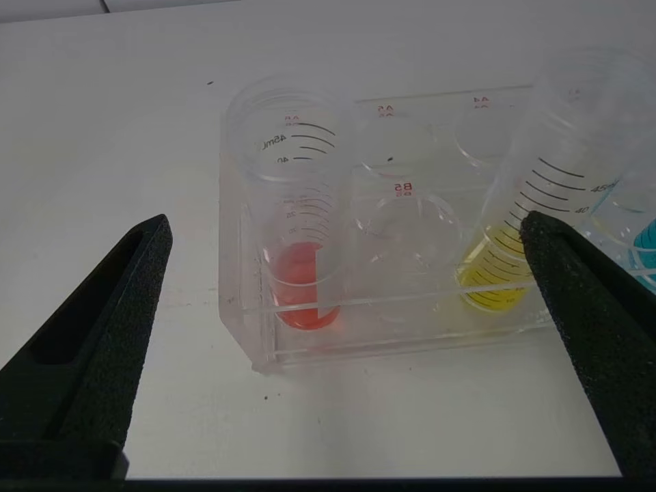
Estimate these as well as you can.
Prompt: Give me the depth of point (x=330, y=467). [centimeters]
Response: about 18 cm

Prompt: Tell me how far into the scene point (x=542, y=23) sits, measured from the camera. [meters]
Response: about 0.30 m

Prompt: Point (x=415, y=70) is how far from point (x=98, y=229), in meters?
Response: about 0.21 m

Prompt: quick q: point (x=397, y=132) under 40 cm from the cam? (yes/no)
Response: yes

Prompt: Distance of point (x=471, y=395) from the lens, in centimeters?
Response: about 20 cm

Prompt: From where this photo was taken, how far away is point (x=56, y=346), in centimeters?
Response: about 7 cm

